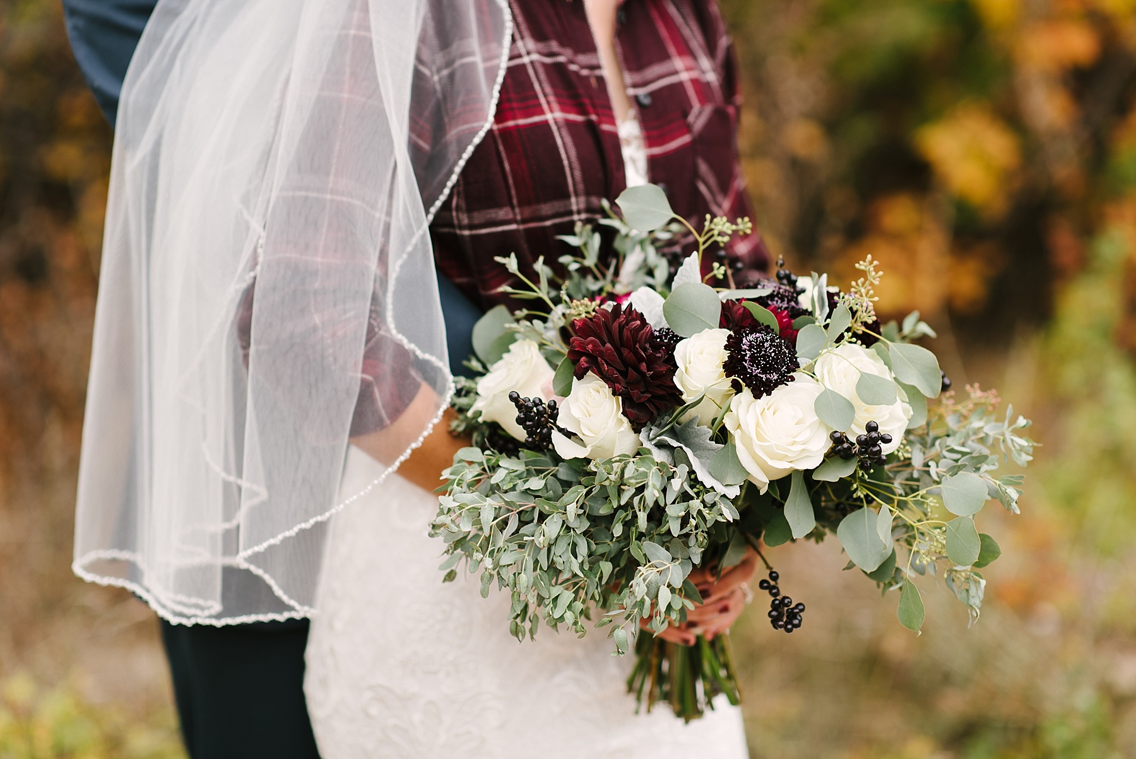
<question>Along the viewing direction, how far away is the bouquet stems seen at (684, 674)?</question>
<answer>103.4 centimetres</answer>
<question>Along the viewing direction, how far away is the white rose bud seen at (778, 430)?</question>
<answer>80.1 centimetres</answer>
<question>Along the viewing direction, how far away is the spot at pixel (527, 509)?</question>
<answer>85.6 centimetres</answer>
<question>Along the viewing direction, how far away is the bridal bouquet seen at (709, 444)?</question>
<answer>83.4 centimetres</answer>
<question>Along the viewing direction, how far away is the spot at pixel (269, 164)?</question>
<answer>89.2 centimetres</answer>
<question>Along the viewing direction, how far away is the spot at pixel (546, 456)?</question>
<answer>88.4 centimetres</answer>
